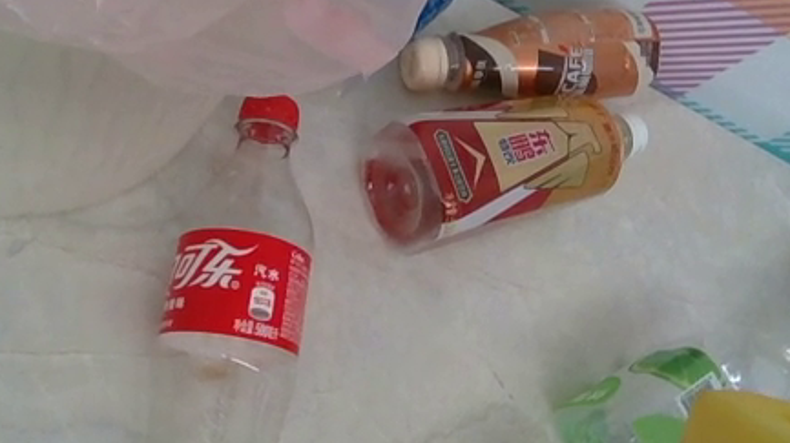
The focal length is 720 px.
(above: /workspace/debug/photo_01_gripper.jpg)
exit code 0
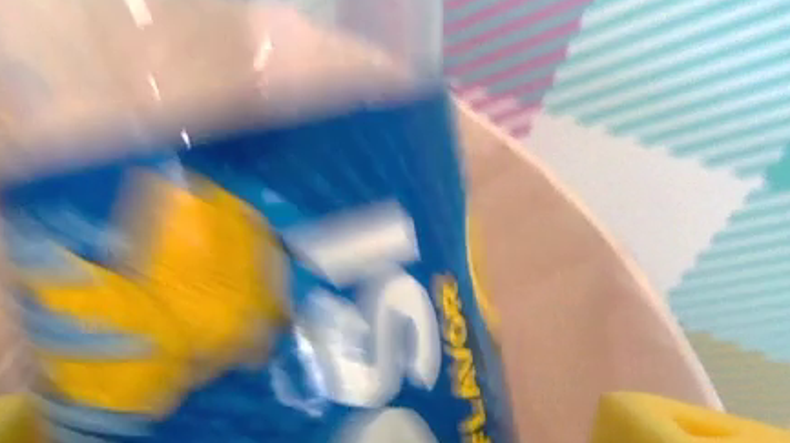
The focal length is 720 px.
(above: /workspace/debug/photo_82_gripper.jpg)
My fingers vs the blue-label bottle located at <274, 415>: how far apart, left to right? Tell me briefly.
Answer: Roughly 5 mm left for the blue-label bottle located at <274, 415>.
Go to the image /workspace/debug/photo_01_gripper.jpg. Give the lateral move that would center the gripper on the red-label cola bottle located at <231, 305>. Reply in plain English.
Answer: Roughly 35 mm left for the red-label cola bottle located at <231, 305>.
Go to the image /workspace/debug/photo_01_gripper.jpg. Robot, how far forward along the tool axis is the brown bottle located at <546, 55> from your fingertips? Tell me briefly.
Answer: 347 mm.
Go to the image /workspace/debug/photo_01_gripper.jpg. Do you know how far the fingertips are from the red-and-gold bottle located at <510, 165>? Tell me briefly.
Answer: Around 294 mm, I'd say.
